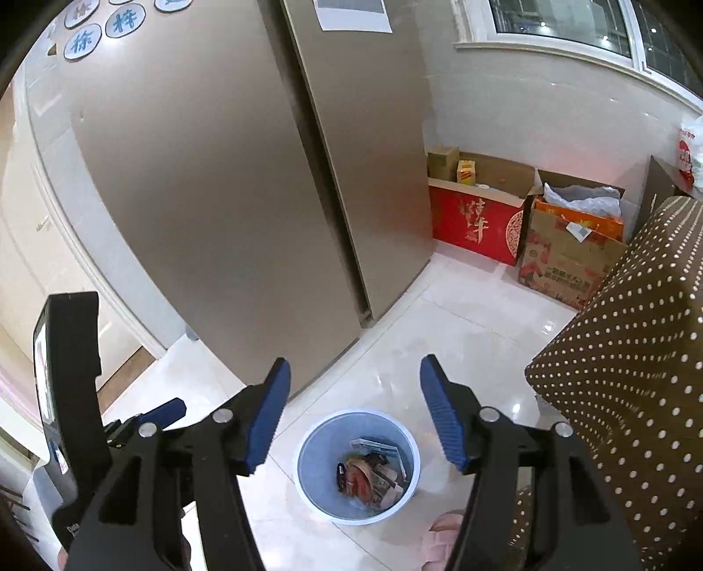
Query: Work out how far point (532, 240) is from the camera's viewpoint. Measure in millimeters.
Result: 803 mm.
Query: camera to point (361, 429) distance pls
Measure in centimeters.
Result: That's 56.8 cm.
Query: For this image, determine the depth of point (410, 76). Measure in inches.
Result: 24.9 in or so.
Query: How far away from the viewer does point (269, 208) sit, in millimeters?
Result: It's 517 mm away.
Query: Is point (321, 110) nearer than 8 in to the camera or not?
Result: no
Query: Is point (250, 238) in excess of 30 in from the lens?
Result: no
